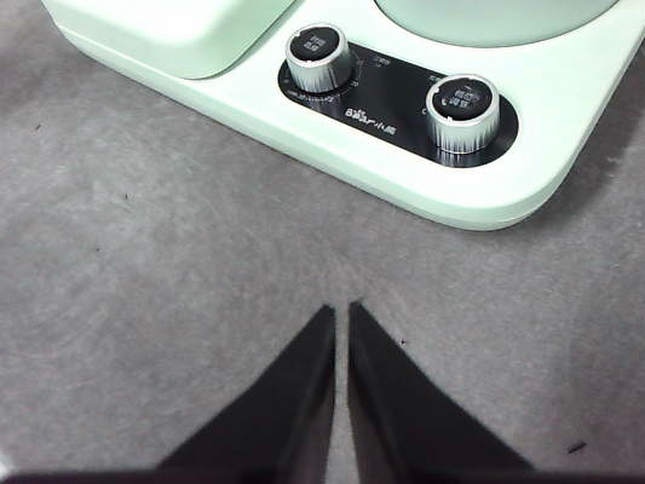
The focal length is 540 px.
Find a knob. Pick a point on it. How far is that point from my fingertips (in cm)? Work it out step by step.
Where the fingertips would meet: at (343, 322), depth ~ 12.3 cm
Knob: at (462, 103), depth ~ 24.9 cm
Forward = object depth - fingertip depth = 24.9 - 12.3 = 12.6 cm
Right of the fingertips ~ 5.6 cm
Down from the fingertips ~ -7.0 cm
Distance = sqrt(forward**2 + right**2 + down**2) = sqrt(12.6**2 + 5.6**2 + (-7.0)**2) = 15.5 cm
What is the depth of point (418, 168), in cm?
25.7
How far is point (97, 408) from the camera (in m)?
0.279
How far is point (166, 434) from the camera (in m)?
0.266
